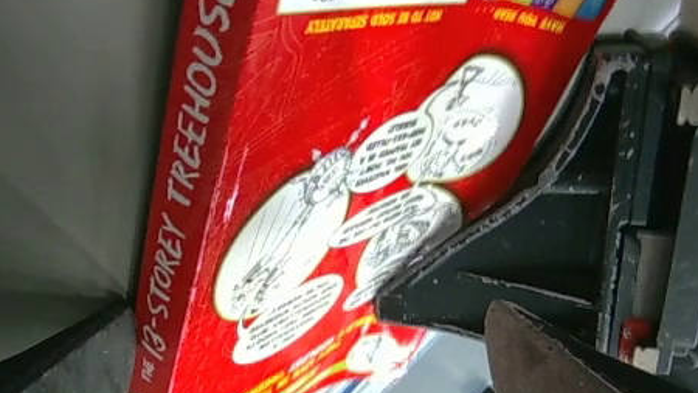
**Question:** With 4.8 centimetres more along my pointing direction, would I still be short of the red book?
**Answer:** nope

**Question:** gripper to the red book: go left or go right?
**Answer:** For the red book, it's right.

